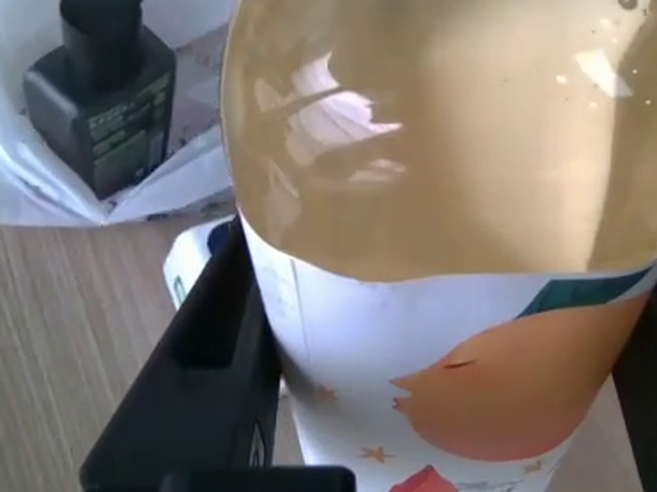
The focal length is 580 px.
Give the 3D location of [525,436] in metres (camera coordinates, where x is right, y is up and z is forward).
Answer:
(0.032, -0.030, 0.092)

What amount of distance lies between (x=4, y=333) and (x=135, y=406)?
0.268 m

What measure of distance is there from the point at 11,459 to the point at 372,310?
0.916 feet

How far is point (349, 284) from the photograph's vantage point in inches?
2.75

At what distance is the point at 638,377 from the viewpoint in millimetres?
90

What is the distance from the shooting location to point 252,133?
0.074 metres

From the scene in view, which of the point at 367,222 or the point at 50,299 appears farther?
the point at 50,299

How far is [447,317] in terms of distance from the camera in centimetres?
7.1

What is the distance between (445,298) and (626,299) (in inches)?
1.03

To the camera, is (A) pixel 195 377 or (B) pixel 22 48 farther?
(B) pixel 22 48

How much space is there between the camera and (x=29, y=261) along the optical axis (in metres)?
0.324

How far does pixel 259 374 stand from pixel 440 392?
1.03 inches

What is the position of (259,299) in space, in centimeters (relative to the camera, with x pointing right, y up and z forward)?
(-1.0, -0.8, 9.3)

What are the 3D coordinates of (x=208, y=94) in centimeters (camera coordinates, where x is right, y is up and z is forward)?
(-7.9, 10.1, 39.3)

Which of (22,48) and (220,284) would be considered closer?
(220,284)

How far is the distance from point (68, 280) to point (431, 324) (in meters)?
0.295

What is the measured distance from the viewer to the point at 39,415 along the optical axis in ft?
0.979

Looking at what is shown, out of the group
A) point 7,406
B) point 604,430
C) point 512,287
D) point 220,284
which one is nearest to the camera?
point 512,287

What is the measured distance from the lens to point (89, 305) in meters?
0.325

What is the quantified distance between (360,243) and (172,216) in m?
0.302

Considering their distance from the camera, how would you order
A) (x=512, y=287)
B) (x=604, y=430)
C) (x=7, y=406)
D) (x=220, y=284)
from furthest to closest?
(x=604, y=430)
(x=7, y=406)
(x=220, y=284)
(x=512, y=287)

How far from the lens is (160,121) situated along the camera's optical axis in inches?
12.06

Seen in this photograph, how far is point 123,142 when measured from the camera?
0.295 metres
